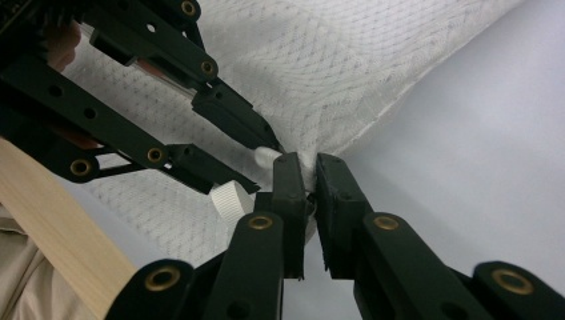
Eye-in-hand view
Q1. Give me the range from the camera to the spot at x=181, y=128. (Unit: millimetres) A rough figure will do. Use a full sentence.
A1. In camera coordinates, the spot at x=181, y=128 has a depth of 172 mm.

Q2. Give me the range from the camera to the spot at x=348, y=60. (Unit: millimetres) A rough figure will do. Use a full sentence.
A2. In camera coordinates, the spot at x=348, y=60 has a depth of 145 mm.

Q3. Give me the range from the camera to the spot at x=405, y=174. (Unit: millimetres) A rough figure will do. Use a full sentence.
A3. In camera coordinates, the spot at x=405, y=174 has a depth of 157 mm.

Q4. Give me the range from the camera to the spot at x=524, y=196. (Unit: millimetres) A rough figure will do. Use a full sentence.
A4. In camera coordinates, the spot at x=524, y=196 has a depth of 148 mm.

